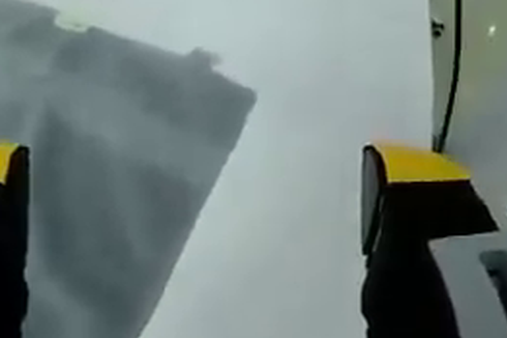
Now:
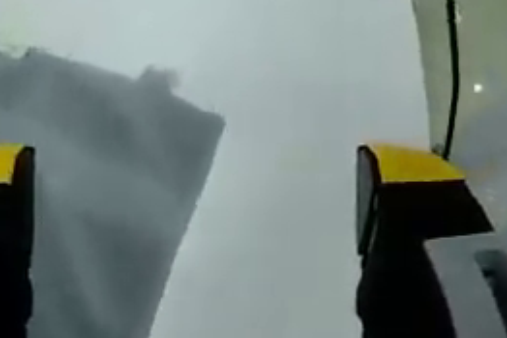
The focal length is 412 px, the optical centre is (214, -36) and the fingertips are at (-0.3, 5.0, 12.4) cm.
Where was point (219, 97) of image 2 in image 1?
[253, 75]
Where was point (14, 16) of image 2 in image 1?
[76, 0]
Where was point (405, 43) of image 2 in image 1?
[419, 51]
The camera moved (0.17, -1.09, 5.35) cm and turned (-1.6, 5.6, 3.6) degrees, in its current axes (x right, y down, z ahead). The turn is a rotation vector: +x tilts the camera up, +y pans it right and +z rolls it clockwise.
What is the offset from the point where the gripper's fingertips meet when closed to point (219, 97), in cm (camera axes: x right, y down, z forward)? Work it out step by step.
Same point in image 1: (253, 75)
Lens distortion: small
Without the rotation = (253, 75) rotated by (1.6, -5.6, -3.6) degrees = (219, 61)
Shift in y = 61 - 97 = -36 px
Pixels from centre = 61 - (-36) = 97 px
Depth = (focal length * move down - pixels from centre * move ahead) / shift = (412 * (-1.09) - 97 * 5.35) / (-36) = (-449.08 - 518.95) / (-36) = -968.03 / (-36) = 26.9 cm
Right of the camera ≈ 0.4 cm
Down from the camera ≈ 9.0 cm
Offset = (right, down, depth) - fingertips = (0.4, 9.0, 26.9) - (-0.3, 5.0, 12.4) = (0.7, 4.0, 14.5) cm
Would closing now pinch that exact spot? no
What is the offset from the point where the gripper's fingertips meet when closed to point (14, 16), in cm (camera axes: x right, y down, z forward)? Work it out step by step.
Same point in image 1: (76, 0)
Lens distortion: too large to triangulate
Estimated depth ≈ 32.9 cm
Right of the camera ≈ -17.5 cm
Down from the camera ≈ 4.5 cm
Offset = (right, down, depth) - fingertips = (-17.5, 4.5, 32.9) - (-0.3, 5.0, 12.4) = (-17.2, -0.5, 20.5) cm
Would closing now pinch that exact spot? no
